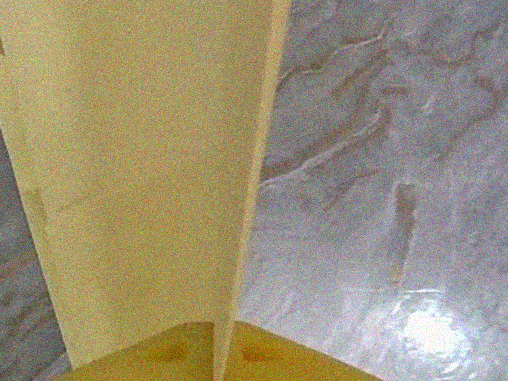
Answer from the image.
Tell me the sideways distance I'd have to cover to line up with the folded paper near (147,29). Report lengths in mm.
Left 14mm
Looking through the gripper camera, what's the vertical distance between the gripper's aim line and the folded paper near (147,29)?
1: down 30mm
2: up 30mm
2
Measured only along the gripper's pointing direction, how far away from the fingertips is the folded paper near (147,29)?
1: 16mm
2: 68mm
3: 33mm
2
